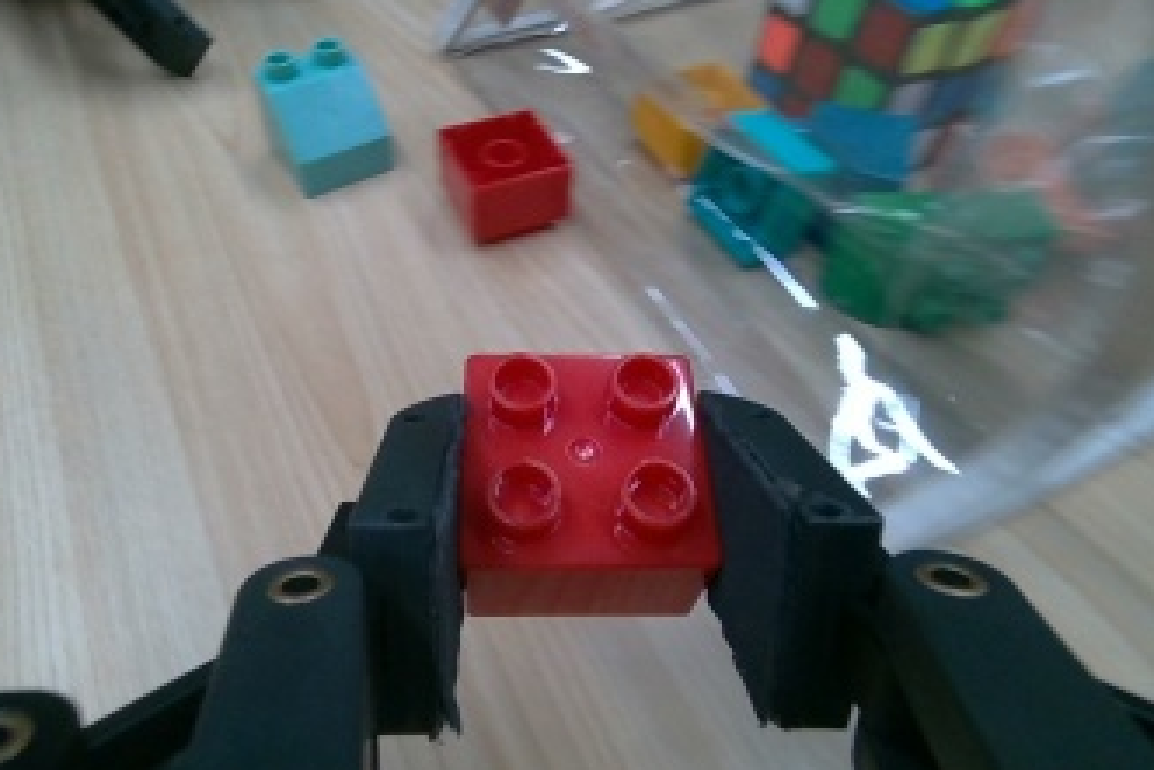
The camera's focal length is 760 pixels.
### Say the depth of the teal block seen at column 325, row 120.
Somewhere near 233 mm.

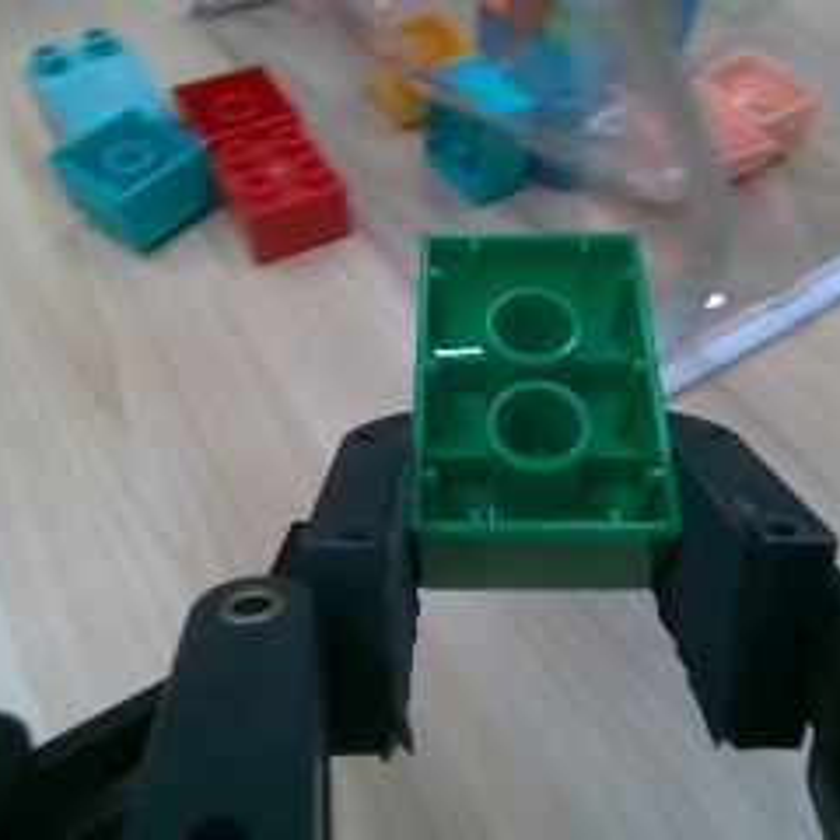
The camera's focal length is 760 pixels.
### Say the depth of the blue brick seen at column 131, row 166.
Somewhere near 225 mm.

